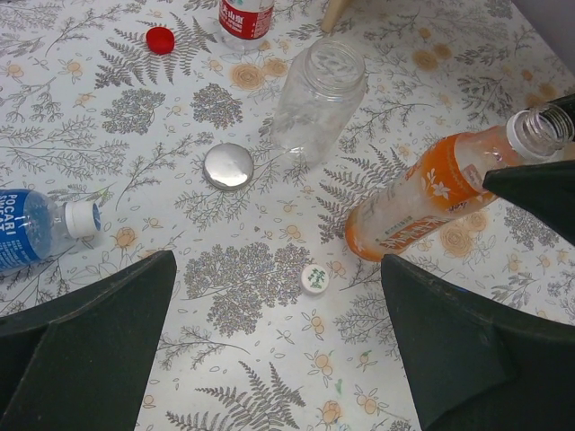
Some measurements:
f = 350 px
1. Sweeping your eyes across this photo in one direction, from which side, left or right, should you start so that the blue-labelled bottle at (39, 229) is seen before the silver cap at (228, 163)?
left
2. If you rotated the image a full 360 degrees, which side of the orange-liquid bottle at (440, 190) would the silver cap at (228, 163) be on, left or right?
left
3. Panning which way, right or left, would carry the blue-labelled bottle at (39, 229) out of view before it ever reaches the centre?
right
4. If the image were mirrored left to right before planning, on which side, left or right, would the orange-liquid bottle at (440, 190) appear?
left
